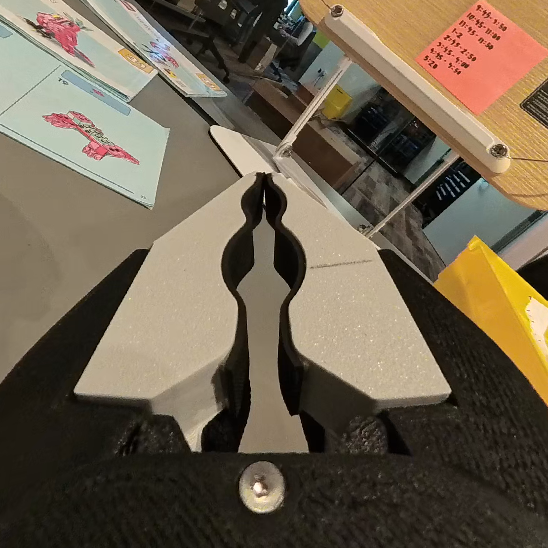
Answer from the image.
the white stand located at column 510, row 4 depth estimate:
12.5 inches
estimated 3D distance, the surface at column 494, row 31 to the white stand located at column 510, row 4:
1.1 inches
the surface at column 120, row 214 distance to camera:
8.7 inches
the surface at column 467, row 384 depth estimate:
2.8 inches
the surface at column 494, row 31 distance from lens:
12.7 inches
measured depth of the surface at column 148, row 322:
3.1 inches
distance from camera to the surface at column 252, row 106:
118.6 inches
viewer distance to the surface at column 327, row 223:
4.1 inches
